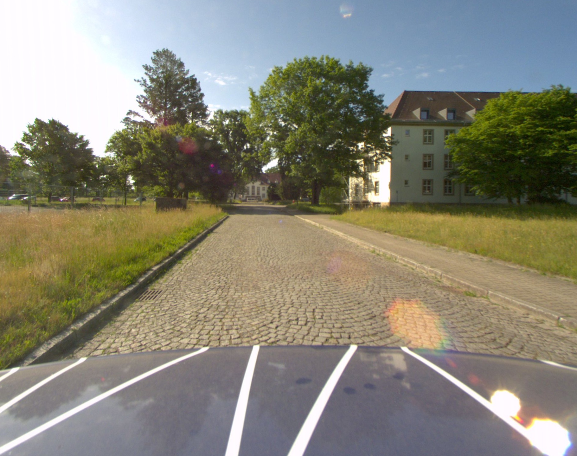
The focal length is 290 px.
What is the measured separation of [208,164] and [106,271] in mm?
29970

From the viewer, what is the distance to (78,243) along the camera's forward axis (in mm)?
6272

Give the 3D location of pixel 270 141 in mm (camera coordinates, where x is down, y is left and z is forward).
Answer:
(-10614, 2411, 34476)

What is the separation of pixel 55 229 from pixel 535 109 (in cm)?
3943

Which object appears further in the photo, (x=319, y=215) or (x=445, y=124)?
(x=445, y=124)

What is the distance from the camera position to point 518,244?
339 inches

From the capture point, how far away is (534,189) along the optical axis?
1364 inches

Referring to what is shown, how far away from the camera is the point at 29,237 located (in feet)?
24.1

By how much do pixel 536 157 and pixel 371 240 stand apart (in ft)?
91.2

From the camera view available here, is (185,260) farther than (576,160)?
No

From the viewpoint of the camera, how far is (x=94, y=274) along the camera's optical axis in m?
4.82

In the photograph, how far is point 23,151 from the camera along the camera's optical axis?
30685mm

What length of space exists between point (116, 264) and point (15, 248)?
2.25 meters

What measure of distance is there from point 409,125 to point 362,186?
521 inches

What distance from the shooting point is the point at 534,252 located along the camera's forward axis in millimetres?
7858

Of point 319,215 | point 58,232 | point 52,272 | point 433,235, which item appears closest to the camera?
point 52,272

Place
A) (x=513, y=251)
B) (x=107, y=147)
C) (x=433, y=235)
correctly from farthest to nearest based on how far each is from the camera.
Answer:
(x=107, y=147)
(x=433, y=235)
(x=513, y=251)

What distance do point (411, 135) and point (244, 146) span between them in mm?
42829

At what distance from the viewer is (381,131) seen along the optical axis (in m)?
31.4

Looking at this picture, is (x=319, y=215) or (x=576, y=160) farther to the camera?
(x=576, y=160)

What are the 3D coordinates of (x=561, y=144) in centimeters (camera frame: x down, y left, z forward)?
(-754, -2403, 2808)

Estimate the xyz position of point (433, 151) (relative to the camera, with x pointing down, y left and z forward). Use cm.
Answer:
(-1063, -1950, 4127)

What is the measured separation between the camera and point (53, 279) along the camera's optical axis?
425 cm
